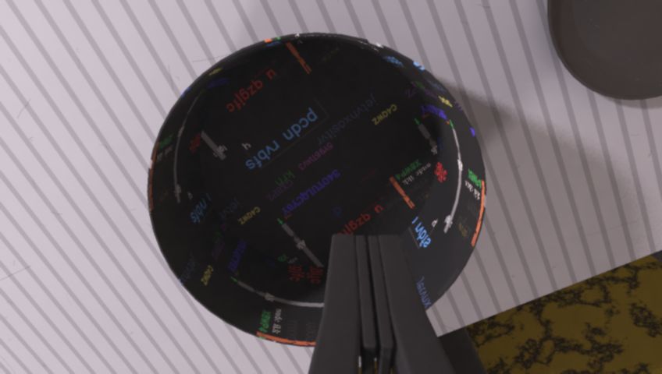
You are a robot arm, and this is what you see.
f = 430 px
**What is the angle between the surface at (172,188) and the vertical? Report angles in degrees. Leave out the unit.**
1

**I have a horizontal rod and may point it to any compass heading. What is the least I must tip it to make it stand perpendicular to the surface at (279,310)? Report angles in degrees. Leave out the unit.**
1

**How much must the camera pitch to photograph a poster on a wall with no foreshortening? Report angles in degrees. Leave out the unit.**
70

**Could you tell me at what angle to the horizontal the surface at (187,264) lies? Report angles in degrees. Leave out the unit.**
89

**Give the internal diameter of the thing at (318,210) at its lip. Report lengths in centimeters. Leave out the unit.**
18.9

